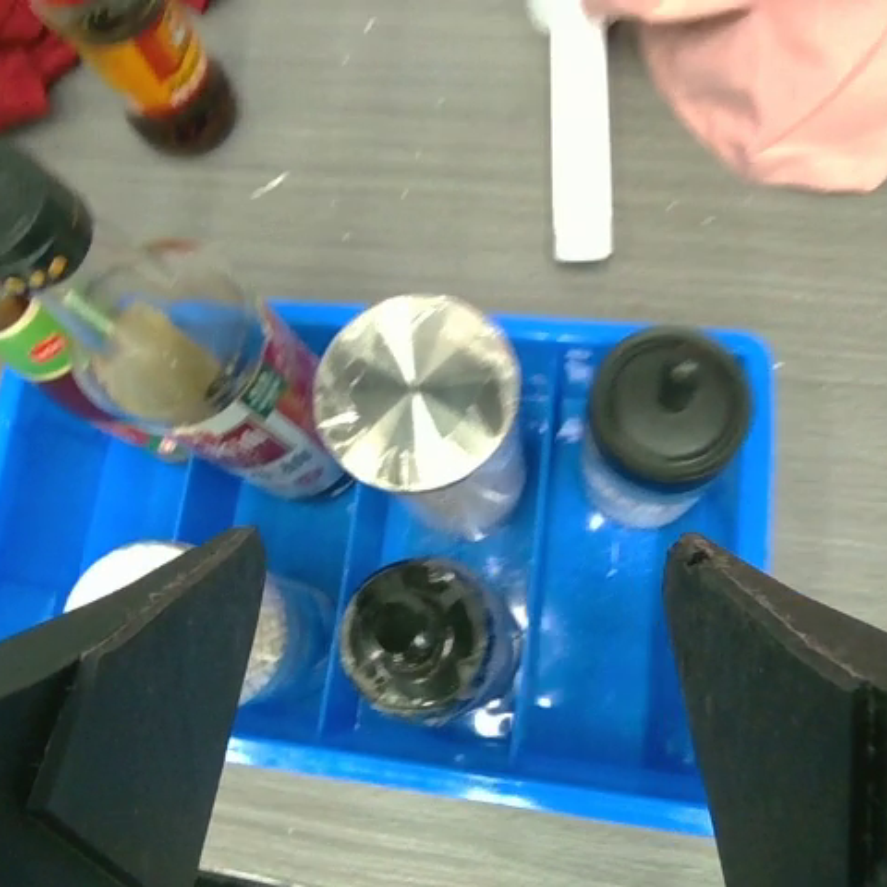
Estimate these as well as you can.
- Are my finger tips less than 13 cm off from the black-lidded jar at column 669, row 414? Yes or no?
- no
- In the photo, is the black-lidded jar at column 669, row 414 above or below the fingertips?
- above
